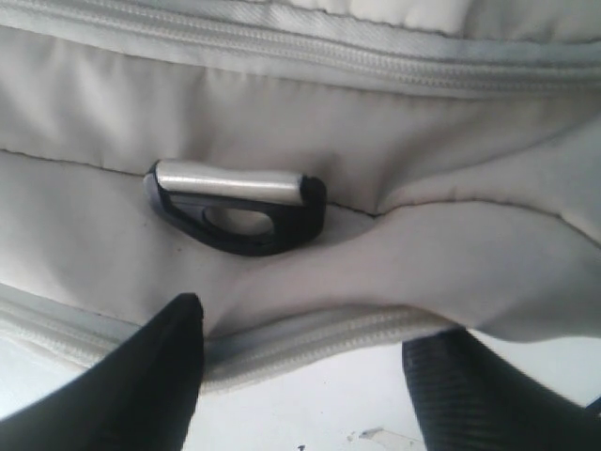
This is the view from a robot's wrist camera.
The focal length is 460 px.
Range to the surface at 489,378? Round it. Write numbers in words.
three inches
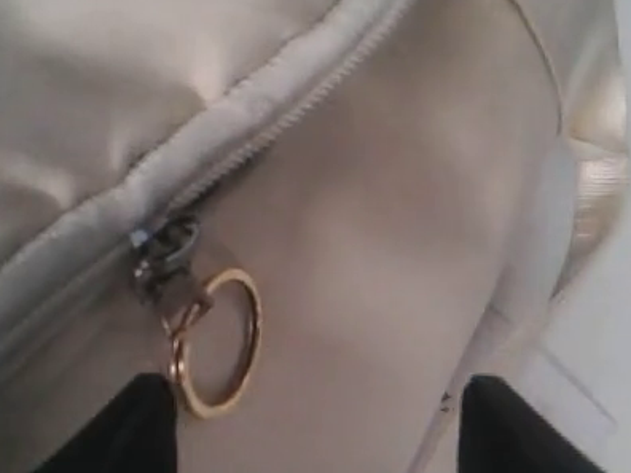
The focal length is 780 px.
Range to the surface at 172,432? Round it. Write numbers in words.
four inches
